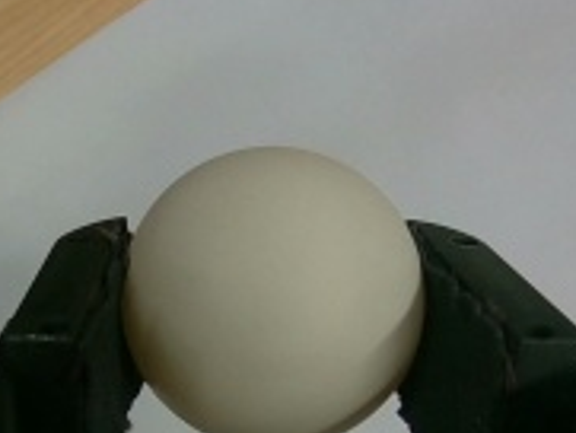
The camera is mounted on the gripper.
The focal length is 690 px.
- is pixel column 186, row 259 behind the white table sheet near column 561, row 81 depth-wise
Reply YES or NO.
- NO
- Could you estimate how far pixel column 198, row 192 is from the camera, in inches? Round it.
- The distance from the camera to pixel column 198, row 192 is 4 in.
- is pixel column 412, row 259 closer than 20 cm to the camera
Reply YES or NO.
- YES
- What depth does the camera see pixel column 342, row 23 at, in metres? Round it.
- In this image, the depth of pixel column 342, row 23 is roughly 0.39 m.
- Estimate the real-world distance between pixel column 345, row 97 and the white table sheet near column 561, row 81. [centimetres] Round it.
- In the real scene, pixel column 345, row 97 and the white table sheet near column 561, row 81 are separated by 11 cm, point to point.
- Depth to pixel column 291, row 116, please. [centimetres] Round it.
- Pixel column 291, row 116 lies at roughly 37 cm from the camera.
